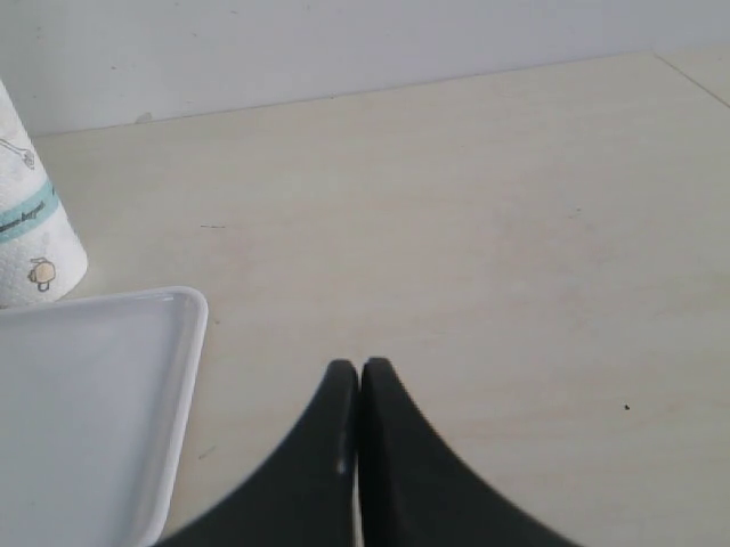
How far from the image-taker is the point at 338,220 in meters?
0.456

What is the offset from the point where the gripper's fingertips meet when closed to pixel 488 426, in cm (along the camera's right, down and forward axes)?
(6.5, 5.9, 17.1)

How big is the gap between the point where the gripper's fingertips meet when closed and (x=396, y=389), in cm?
1.9

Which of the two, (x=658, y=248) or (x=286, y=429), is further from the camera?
(x=658, y=248)

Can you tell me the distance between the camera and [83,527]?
10.78 inches

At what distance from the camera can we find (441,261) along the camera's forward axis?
0.400 metres

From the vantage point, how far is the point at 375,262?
1.337 ft

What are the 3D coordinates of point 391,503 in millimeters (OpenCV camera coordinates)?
(3, 31, 69)

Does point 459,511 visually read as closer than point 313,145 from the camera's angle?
Yes

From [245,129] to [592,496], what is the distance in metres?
0.492

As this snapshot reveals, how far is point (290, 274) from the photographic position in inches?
16.08

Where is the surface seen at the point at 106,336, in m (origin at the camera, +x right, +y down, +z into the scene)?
(-0.171, 0.057, 0.377)

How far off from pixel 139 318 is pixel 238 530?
35.6 centimetres

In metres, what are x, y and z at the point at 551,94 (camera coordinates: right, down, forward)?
(0.199, -0.166, 0.598)

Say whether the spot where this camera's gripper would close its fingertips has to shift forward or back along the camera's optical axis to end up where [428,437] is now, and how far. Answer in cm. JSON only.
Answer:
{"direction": "back", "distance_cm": 3.4}

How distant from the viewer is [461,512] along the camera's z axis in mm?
66

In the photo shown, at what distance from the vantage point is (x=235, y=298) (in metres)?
0.395

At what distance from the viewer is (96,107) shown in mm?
647

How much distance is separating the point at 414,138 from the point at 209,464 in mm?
366

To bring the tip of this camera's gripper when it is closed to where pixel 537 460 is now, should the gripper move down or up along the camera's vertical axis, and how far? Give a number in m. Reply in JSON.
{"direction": "down", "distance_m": 0.070}

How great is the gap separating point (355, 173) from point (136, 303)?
22.0 cm

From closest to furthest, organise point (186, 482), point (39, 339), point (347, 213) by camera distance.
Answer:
point (186, 482) < point (39, 339) < point (347, 213)

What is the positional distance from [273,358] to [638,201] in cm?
29.6

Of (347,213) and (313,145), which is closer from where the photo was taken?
(347,213)

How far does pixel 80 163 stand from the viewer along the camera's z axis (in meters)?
0.594

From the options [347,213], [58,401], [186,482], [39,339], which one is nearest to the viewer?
[186,482]

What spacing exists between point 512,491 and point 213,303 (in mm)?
230
